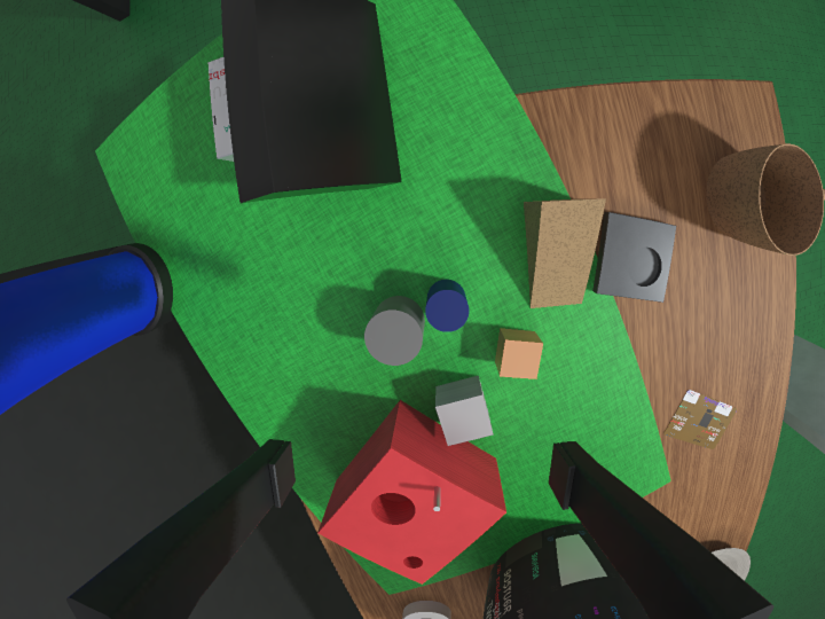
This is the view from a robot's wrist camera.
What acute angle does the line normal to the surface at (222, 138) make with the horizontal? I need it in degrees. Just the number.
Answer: 90
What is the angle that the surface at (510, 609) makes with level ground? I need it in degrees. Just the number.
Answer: 84
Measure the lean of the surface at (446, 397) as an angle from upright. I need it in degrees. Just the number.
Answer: 0
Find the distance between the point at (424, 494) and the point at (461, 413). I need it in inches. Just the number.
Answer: 3
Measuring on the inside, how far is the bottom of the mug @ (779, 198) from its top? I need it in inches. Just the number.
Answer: 3
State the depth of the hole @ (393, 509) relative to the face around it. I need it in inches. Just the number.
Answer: 1
